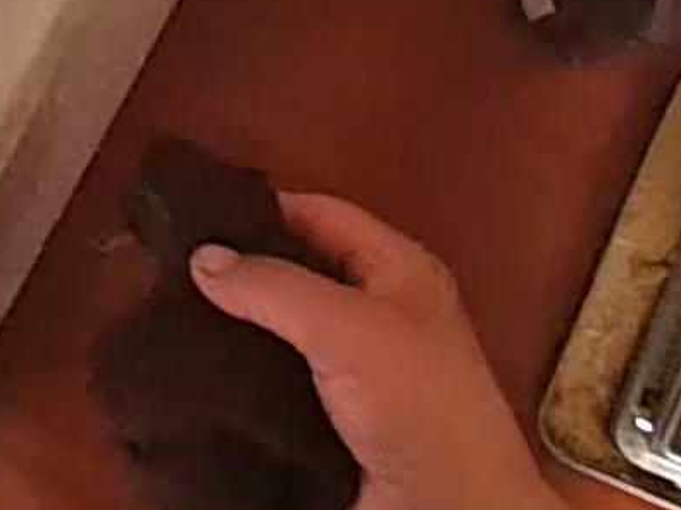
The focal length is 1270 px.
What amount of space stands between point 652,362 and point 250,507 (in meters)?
0.239

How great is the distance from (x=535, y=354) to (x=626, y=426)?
53mm

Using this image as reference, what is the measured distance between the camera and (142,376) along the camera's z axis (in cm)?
40.4

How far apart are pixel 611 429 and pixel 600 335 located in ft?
0.144

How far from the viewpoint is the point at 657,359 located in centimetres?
56.5

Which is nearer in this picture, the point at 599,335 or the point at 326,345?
the point at 326,345

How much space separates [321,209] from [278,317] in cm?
5.4

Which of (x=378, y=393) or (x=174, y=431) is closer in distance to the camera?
(x=378, y=393)

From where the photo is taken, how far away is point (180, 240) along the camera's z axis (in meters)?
0.397

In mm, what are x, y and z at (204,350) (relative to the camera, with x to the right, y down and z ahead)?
(-41, 29, 389)

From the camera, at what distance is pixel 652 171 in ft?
1.894

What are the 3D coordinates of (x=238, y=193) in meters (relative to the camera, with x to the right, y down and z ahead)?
(-0.032, -0.019, 0.398)

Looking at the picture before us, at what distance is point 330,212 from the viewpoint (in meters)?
0.413

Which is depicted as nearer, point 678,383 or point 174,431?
point 174,431

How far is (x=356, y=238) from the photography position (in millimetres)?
407

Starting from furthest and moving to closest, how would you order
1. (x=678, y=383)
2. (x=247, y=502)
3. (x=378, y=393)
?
(x=678, y=383), (x=247, y=502), (x=378, y=393)

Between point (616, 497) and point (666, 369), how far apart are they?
2.65 inches

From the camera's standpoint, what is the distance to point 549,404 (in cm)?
59.2

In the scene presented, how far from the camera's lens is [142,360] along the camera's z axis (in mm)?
402

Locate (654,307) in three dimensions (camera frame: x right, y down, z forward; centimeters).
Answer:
(14.5, 2.4, 58.3)

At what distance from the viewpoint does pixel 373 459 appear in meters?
0.368

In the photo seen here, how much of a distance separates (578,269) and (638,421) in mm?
75

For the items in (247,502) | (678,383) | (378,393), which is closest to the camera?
(378,393)
